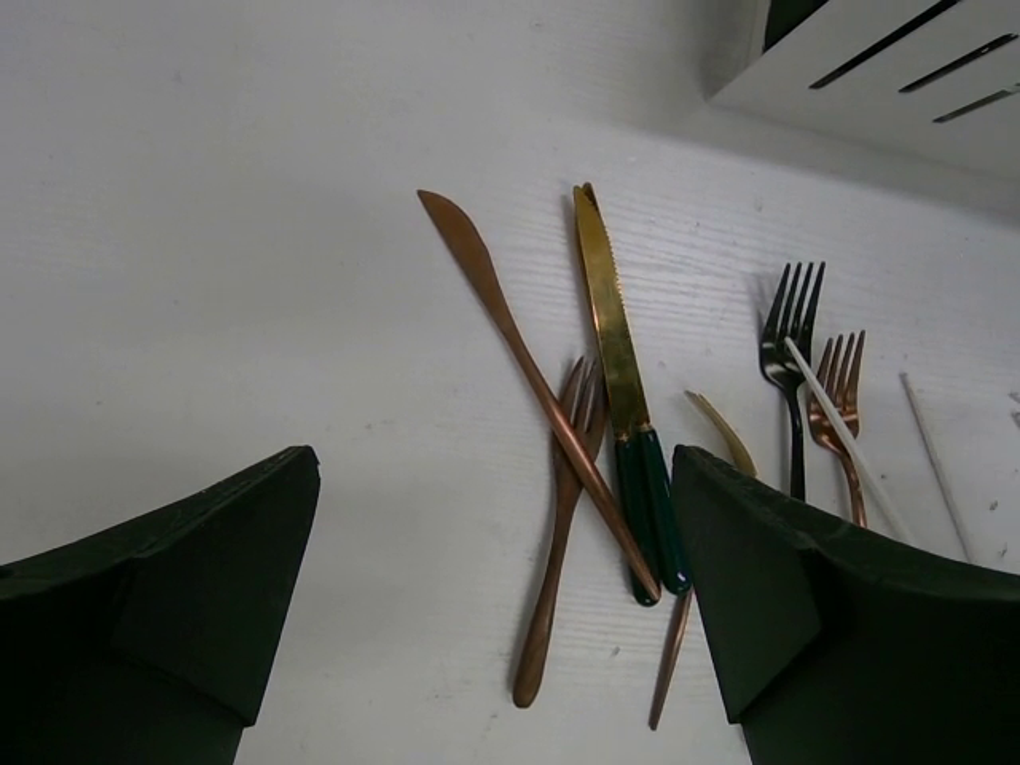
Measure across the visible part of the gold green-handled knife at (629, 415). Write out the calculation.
Actual span ~ 19.1 cm
Opposite edges: (584, 187), (664, 587)
Apparent span = sqrt((664 - 584)**2 + (587 - 187)**2) = 408 px
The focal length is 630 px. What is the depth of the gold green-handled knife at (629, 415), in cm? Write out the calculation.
Distance = focal length * actual span / apparent span = 630 * 19.1 / 408 = 29.5 cm
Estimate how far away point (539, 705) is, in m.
0.30
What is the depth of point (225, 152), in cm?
26.0
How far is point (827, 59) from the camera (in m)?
0.24
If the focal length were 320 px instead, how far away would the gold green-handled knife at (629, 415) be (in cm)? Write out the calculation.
Distance = focal length * actual span / apparent span = 320 * 19.1 / 408 = 15.0 cm
